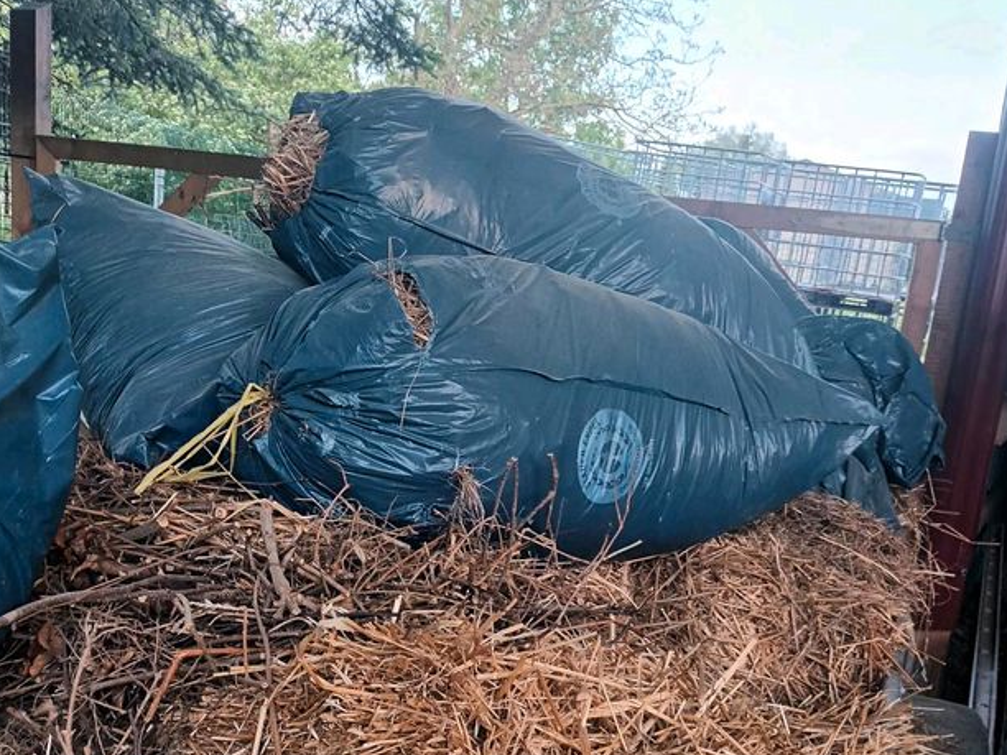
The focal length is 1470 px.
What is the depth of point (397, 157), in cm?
248.4
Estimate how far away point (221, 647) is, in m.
1.860
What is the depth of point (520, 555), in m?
2.087
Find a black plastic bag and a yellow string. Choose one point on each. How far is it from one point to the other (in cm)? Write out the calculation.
Black plastic bag: at (530, 405), depth ≈ 206.4 cm
Yellow string: at (208, 444), depth ≈ 214.1 cm
Gap across the image ≈ 46.8 cm
Depth gap = 214.1 - 206.4 = 7.7 cm
Total distance = sqrt(gap across the image^2 + depth gap^2) = sqrt(46.8^2 + 7.7^2) = 47.4 cm
